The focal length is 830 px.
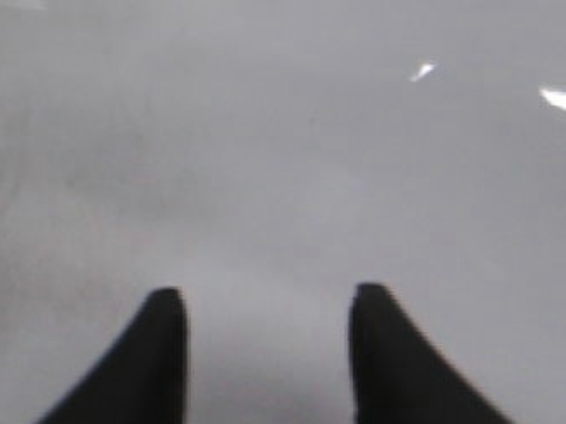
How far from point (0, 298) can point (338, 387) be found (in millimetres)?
104

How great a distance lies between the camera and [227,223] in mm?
232

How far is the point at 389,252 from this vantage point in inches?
8.77

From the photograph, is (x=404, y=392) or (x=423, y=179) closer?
(x=404, y=392)

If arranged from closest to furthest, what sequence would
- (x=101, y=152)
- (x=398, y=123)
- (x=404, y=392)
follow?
(x=404, y=392) < (x=398, y=123) < (x=101, y=152)

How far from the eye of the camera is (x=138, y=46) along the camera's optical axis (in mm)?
224

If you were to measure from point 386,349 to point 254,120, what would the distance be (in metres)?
0.127

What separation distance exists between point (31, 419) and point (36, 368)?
0.016m

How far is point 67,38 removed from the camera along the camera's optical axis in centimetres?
22.8

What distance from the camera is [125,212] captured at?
0.781 ft

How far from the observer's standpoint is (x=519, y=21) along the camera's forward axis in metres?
0.199

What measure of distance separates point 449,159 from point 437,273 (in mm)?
31

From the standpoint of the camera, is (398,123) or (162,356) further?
(398,123)

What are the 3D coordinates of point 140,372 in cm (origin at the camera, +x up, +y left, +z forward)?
(-1.7, 1.5, 9.2)

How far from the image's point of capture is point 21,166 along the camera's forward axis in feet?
0.794

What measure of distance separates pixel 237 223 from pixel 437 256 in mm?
54

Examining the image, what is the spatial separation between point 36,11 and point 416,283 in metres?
0.128

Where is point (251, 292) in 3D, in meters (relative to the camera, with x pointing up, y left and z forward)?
(-0.022, 0.009, 0.235)

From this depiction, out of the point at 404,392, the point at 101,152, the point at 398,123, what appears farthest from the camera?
the point at 101,152

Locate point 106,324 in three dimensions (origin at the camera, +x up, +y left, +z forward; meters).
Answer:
(-0.033, 0.052, 0.249)

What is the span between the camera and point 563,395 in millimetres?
222

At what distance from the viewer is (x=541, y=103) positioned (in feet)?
0.666
